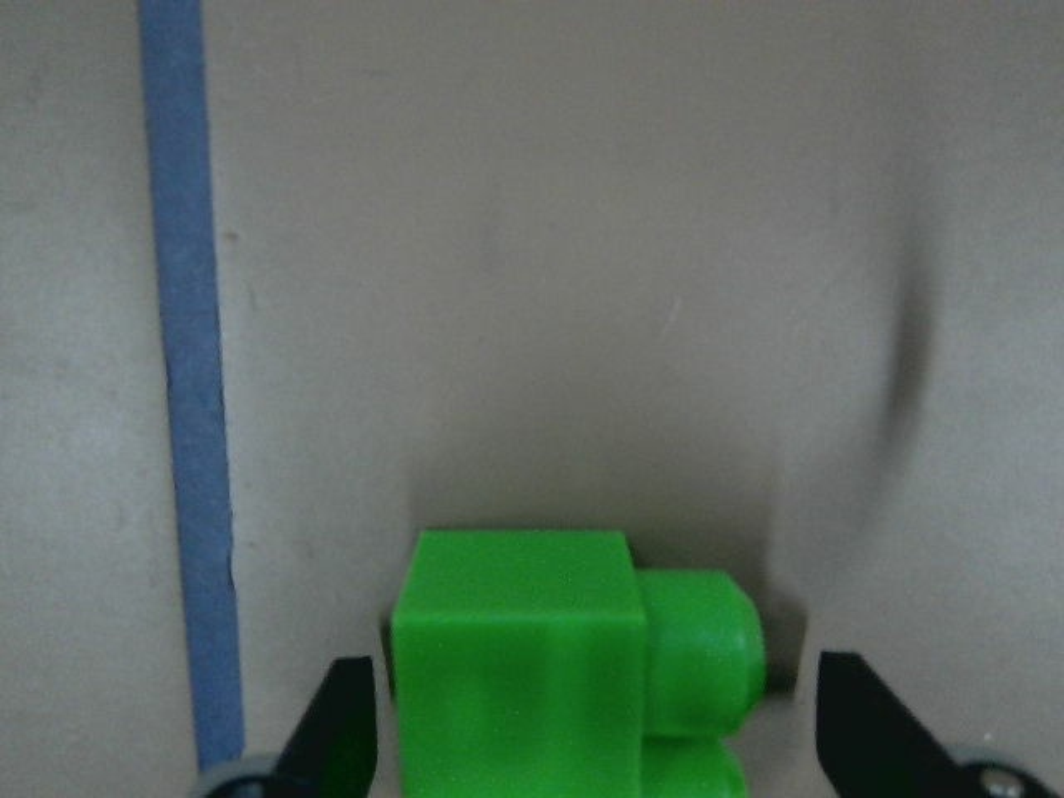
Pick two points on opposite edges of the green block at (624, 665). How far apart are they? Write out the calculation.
Actual span: about 5.7 cm
Endpoints: (394, 665), (762, 665)
Apparent span = 762 - 394 = 368 px
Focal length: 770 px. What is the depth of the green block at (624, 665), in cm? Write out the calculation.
Distance from the camera = focal length * actual span / apparent span = 770 * 5.7 / 368 = 11.9 cm
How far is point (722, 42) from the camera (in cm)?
12.3
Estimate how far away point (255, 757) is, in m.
0.153
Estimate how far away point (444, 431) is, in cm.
13.9
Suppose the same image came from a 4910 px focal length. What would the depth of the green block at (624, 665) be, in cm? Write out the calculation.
Distance from the camera = focal length * actual span / apparent span = 4910 * 5.7 / 368 = 76.1 cm
